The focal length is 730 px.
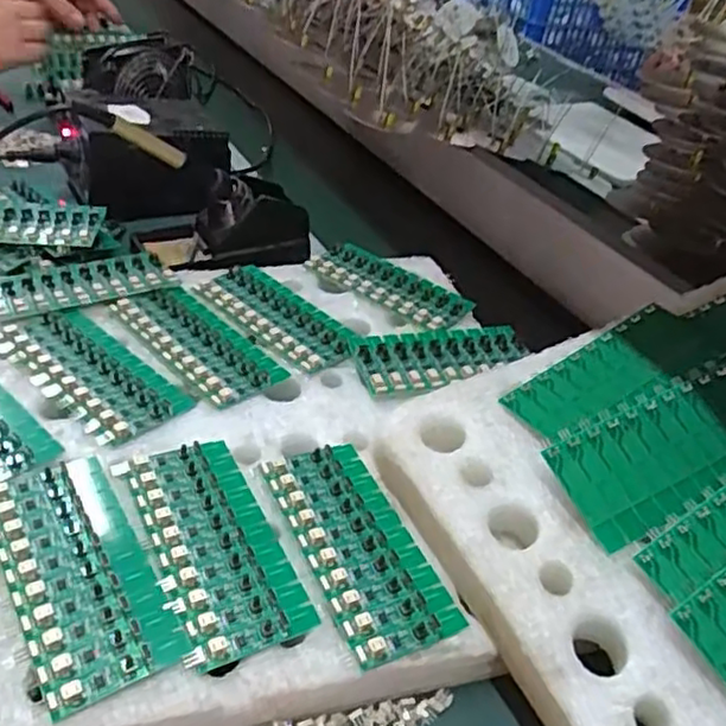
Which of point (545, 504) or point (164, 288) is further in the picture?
point (164, 288)

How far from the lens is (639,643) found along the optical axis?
1.129 ft

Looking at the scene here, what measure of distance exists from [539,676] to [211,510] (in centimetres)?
18.9

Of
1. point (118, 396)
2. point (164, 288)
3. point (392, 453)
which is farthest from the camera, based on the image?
point (164, 288)

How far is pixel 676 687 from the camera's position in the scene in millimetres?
331

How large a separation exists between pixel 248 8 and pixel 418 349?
2.329 ft

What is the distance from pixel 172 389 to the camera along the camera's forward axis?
0.481 meters

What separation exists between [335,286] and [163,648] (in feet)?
1.127

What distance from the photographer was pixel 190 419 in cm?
46.1

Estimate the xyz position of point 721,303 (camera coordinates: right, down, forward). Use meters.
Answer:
(0.249, -0.042, 0.505)

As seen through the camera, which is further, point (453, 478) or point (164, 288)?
point (164, 288)

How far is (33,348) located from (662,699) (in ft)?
1.372

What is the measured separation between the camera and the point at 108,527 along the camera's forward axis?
14.98 inches

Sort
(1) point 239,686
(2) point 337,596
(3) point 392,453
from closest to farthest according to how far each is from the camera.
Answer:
1. (1) point 239,686
2. (2) point 337,596
3. (3) point 392,453

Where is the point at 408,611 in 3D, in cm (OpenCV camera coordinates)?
(2.3, 12.6, 36.9)

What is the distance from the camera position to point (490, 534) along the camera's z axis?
37.8 centimetres

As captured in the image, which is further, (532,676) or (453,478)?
(453,478)

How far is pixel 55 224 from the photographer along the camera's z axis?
61.6 cm

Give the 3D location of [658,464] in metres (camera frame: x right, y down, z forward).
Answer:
(0.163, 0.056, 0.400)

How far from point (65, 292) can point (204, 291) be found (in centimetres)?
10.1

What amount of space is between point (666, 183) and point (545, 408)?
393 mm

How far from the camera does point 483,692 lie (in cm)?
37.7

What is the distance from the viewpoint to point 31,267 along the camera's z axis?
0.585m
